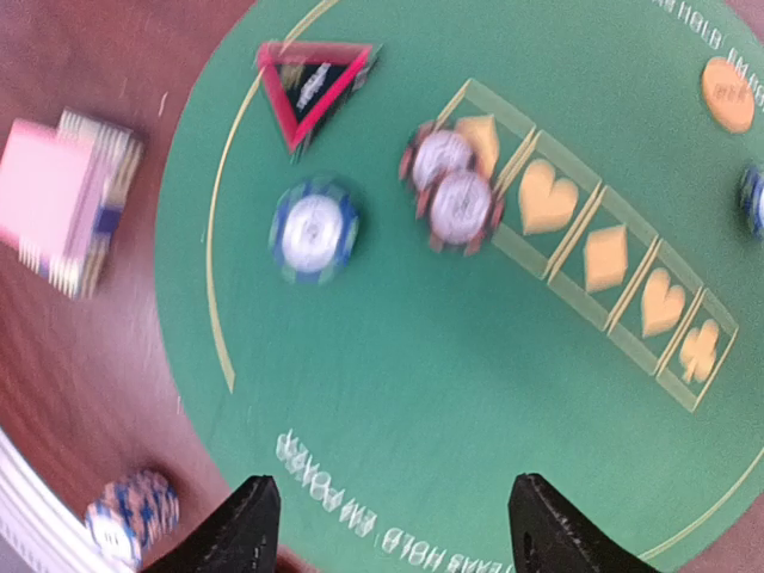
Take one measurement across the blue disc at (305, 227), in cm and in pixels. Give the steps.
Actual span: about 3.9 cm
Edges: (273, 221), (355, 238)
Span in pixels = sqrt((355 - 273)^2 + (238 - 221)^2) = 84 px
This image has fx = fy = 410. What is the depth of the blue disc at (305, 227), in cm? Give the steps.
Distance = focal length * actual span / span in pixels = 410 * 3.9 / 84 = 19.0 cm
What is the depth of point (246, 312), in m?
0.195
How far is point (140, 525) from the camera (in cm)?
16.2
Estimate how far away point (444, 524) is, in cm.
19.6
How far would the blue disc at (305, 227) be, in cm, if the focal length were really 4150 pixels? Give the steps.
Distance = focal length * actual span / span in pixels = 4150 * 3.9 / 84 = 192.7 cm
